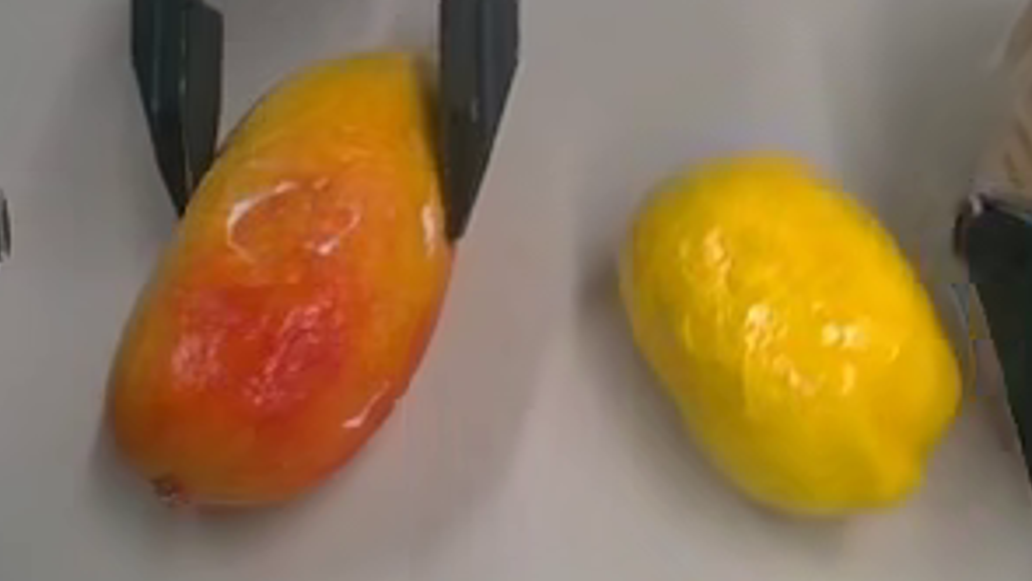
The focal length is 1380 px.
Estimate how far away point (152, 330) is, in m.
0.242
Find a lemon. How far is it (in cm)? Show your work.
Position in the image: (778, 309)
Edges: (690, 173), (895, 499)
Apparent span = sqrt((895 - 690)^2 + (499 - 173)^2) = 385 px
Actual span: about 6.9 cm
Depth = focal length * actual span / apparent span = 1380 * 6.9 / 385 = 24.7 cm
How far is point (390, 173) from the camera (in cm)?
26.6
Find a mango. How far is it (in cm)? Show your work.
Position in the image: (288, 309)
Edges: (182, 223), (425, 348)
Apparent span = sqrt((425 - 182)^2 + (348 - 223)^2) = 273 px
Actual span: about 5.1 cm
Depth = focal length * actual span / apparent span = 1380 * 5.1 / 273 = 25.8 cm
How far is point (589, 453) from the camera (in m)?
0.271
